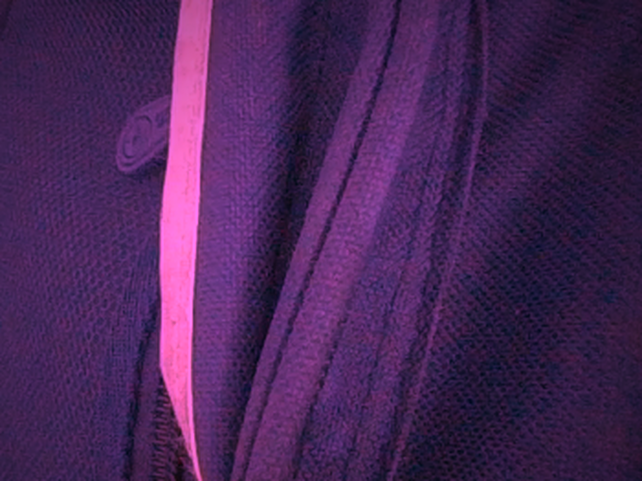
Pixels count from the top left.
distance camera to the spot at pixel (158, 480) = 11.0 centimeters
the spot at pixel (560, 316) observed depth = 10.2 centimeters
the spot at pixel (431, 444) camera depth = 10.3 centimeters
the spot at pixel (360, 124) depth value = 8.4 centimeters
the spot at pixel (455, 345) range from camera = 10.6 centimeters
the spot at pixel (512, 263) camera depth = 10.7 centimeters
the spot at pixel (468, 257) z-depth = 10.8 centimeters
